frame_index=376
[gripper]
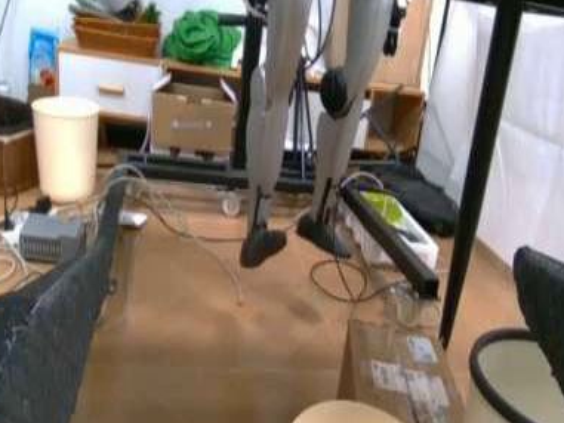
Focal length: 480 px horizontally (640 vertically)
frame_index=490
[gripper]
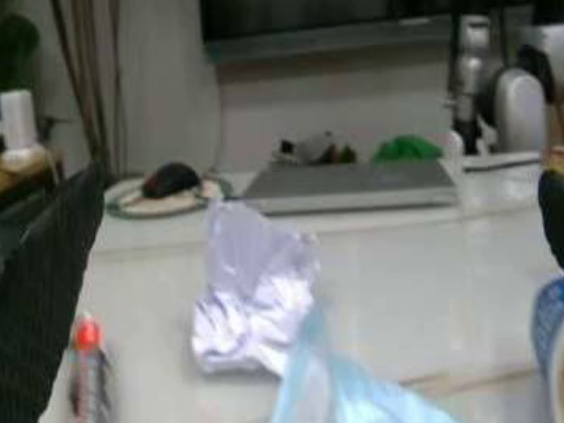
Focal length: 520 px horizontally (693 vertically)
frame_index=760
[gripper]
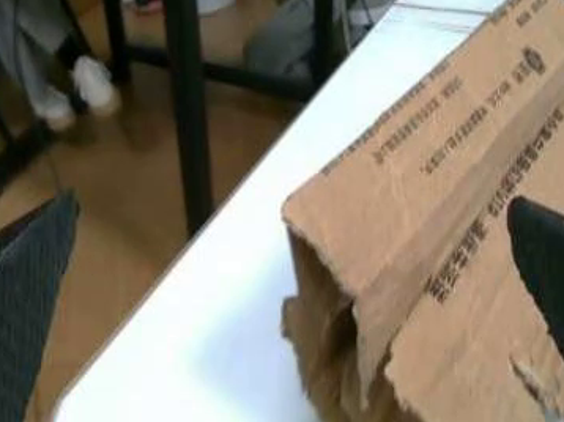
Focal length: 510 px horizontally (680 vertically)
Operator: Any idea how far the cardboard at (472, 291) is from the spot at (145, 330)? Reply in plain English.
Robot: Measured point to point, the cardboard at (472, 291) and the spot at (145, 330) are 0.14 metres apart.
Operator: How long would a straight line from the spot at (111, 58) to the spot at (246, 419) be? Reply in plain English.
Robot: Measured in 3D, the distance from the spot at (111, 58) to the spot at (246, 419) is 2.05 metres.
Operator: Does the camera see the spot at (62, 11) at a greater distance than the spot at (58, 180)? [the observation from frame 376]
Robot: yes
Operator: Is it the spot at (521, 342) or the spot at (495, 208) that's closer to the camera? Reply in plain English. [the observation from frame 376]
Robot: When the spot at (521, 342) and the spot at (495, 208) are compared by distance to the camera, the closer is the spot at (521, 342).
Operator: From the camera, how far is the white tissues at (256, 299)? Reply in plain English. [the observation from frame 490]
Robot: The white tissues at (256, 299) lie at roughly 0.46 metres from the camera.
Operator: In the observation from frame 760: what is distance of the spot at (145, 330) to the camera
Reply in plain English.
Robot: Seen from the camera, the spot at (145, 330) lies at a depth of 0.23 metres.
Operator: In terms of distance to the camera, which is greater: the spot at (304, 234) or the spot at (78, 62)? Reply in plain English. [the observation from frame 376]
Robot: Seen from the camera, of the spot at (304, 234) and the spot at (78, 62) the further one is the spot at (78, 62).
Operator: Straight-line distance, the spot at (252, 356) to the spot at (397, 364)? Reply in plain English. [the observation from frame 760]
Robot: Straight-line distance, the spot at (252, 356) to the spot at (397, 364): 0.08 metres.
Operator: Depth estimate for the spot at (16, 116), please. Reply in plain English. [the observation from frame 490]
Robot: Along the camera's viewing axis, the spot at (16, 116) is 1.56 metres out.
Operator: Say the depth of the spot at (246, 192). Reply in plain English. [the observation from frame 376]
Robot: Seen from the camera, the spot at (246, 192) lies at a depth of 1.98 metres.
